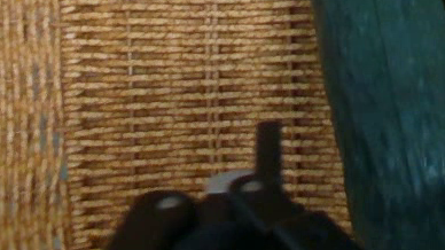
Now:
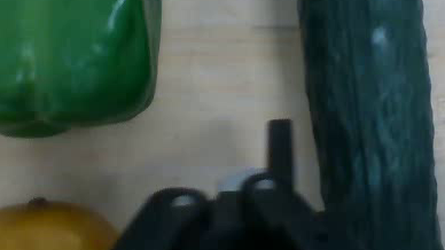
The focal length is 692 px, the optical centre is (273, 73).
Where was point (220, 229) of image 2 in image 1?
moved
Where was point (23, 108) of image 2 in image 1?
out of view
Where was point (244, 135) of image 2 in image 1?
out of view
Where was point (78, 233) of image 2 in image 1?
out of view
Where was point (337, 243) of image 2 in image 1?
on the gripper
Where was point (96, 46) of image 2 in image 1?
out of view
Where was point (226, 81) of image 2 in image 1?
out of view
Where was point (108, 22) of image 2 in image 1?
out of view
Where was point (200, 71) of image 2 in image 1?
out of view
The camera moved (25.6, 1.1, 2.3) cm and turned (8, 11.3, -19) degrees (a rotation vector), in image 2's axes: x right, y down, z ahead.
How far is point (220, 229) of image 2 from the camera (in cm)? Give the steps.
In image 1: it moved, so can't triangulate
Depth ≈ 13.7 cm
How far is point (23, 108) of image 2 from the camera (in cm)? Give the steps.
In image 1: out of view, so can't triangulate
Depth ≈ 17.5 cm
